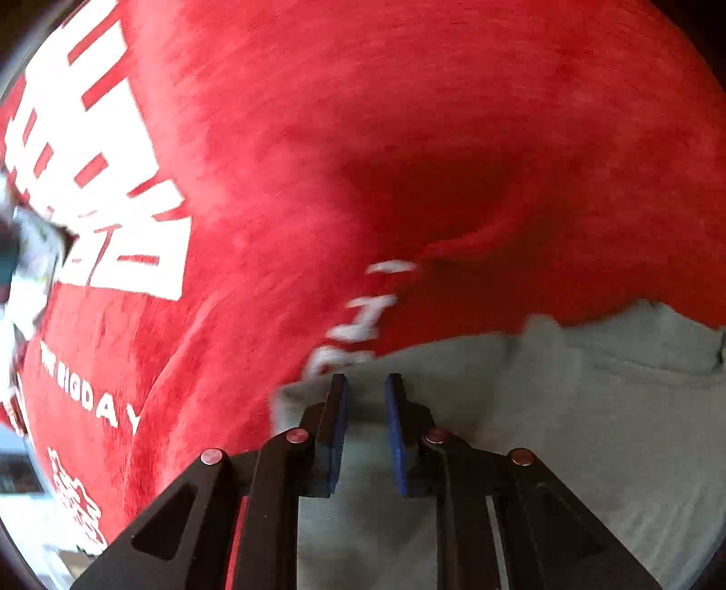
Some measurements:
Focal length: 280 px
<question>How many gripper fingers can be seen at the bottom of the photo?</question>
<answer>There are two gripper fingers.</answer>
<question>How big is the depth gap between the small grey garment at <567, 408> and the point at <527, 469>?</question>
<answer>Around 3.2 cm</answer>
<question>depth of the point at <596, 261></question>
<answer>Around 8.7 cm</answer>
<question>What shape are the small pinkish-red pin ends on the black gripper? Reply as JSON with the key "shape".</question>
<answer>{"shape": "round"}</answer>
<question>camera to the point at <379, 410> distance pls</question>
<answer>Around 10.3 cm</answer>
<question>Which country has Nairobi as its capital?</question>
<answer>Kenya</answer>
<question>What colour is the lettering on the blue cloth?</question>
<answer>White, but the cloth is red.</answer>
